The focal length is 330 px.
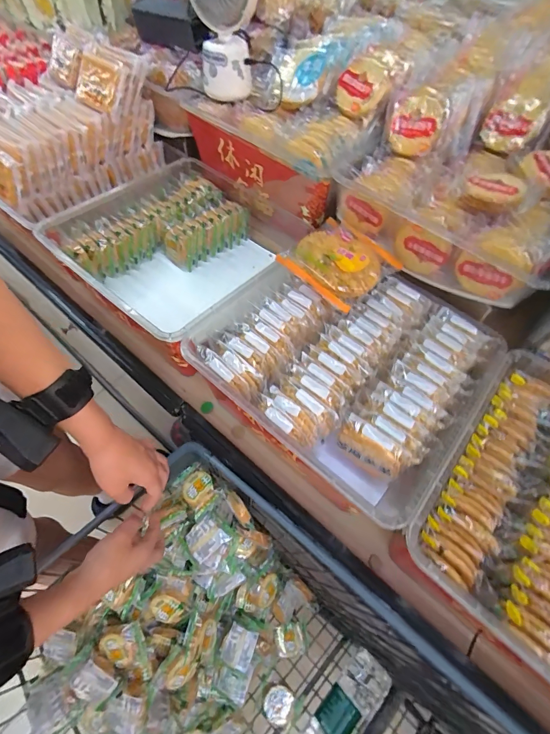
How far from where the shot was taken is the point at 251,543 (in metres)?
0.523

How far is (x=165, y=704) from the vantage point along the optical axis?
467 mm

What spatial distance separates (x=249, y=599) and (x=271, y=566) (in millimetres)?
55

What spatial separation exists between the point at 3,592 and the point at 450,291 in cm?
56.8

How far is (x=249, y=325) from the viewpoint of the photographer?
0.414m

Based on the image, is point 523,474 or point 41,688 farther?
point 41,688

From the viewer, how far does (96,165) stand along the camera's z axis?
561mm

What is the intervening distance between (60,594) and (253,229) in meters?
0.571

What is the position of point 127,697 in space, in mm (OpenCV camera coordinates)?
(-188, 421, 426)

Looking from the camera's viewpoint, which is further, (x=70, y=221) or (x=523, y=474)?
(x=70, y=221)

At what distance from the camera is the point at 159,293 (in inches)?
21.36

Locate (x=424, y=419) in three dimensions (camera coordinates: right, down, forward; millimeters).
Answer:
(161, 56, 361)

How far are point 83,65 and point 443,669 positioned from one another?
0.920 m

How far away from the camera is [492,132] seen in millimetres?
479

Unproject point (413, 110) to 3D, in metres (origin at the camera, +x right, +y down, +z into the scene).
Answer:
(0.190, -0.350, 0.457)

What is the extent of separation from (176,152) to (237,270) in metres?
0.260

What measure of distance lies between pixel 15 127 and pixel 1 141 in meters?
0.041

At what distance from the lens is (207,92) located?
0.521 m

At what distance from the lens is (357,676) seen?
0.536 metres

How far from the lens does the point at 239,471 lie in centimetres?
46.0

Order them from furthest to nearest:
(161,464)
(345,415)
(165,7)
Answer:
1. (165,7)
2. (161,464)
3. (345,415)

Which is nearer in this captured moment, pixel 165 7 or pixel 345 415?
pixel 345 415

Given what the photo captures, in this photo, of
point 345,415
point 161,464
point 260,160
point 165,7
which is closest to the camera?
point 345,415
